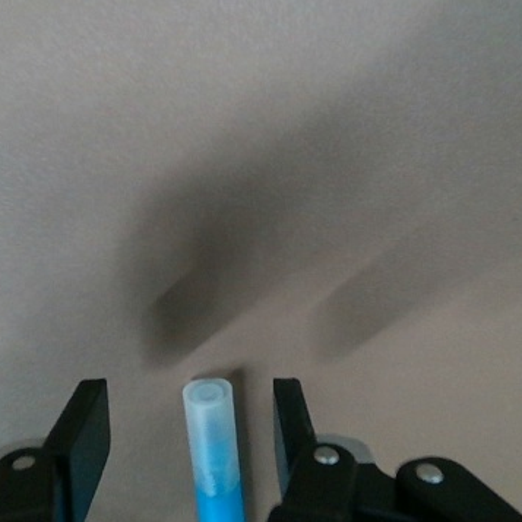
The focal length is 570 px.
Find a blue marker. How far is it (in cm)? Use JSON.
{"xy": [215, 462], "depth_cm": 18.1}
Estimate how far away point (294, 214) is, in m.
0.165
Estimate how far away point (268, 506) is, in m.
0.197
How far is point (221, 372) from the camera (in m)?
0.180
